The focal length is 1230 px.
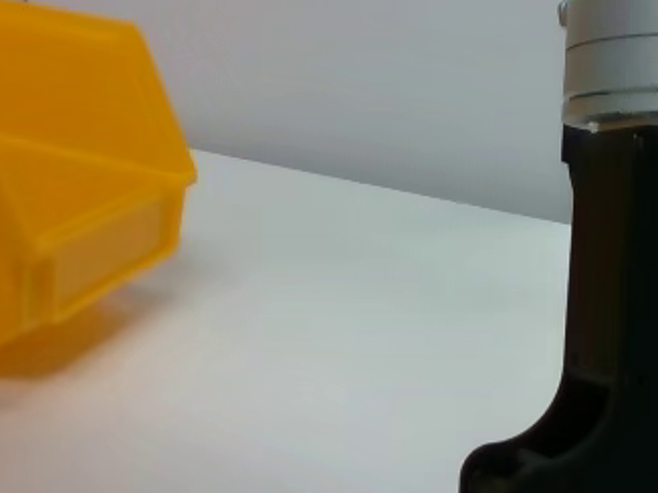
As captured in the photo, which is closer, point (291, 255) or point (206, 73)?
point (291, 255)

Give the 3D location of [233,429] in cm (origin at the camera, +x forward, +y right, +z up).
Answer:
(45.3, -3.5, -6.7)

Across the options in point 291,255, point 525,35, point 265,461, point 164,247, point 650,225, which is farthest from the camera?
point 525,35

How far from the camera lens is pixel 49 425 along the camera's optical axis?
0.441 metres

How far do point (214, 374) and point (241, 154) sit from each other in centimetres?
39.5

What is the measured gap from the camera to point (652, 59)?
0.726 feet

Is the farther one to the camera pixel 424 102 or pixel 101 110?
pixel 424 102

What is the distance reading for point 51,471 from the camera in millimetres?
410

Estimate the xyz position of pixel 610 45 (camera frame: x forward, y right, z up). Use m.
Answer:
(0.227, 0.052, 0.037)

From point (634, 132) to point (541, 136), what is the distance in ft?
1.991

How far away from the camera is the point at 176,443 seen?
0.438 metres

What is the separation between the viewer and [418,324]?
0.584m

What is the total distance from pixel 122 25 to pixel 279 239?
0.179m

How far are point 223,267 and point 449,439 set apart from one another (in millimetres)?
195

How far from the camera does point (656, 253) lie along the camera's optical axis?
22.2 centimetres

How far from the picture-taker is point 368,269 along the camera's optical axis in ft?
2.133

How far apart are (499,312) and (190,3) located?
365mm

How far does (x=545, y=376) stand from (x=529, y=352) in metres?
0.026

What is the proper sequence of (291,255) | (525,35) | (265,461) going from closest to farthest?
(265,461), (291,255), (525,35)

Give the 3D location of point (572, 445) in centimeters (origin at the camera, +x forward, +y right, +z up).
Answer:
(23.2, 4.6, -3.8)

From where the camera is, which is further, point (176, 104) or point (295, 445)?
point (176, 104)

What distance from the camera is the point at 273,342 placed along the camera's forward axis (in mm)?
540

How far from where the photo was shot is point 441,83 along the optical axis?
829 mm
